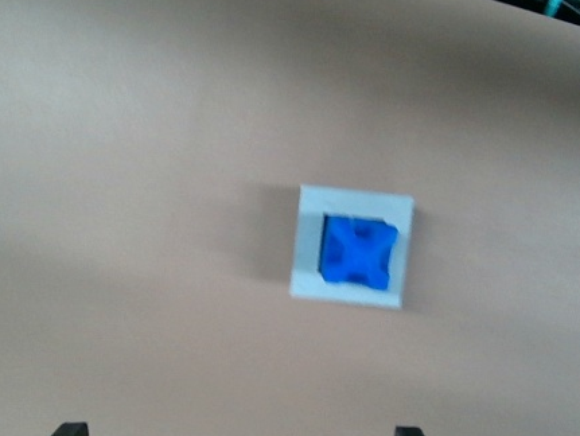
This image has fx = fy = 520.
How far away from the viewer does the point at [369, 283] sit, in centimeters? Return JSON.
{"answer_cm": 41.1}
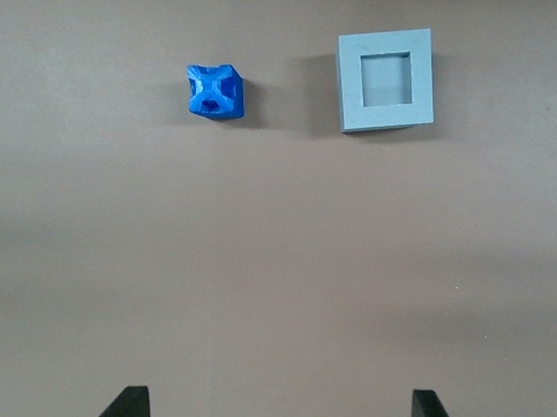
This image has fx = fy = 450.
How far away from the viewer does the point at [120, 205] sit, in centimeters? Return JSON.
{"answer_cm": 55.5}
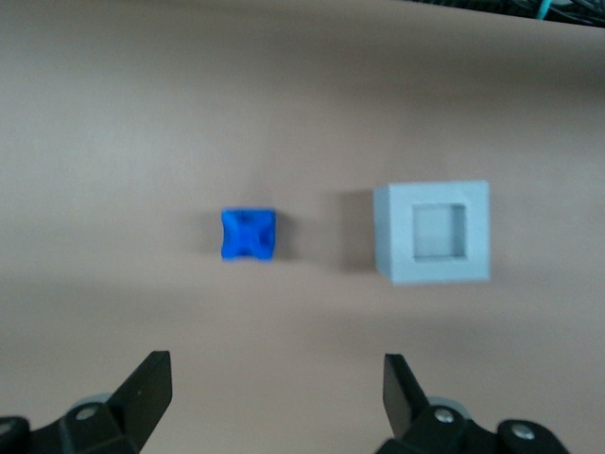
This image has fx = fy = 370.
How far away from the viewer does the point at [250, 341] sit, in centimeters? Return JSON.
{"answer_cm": 40.8}
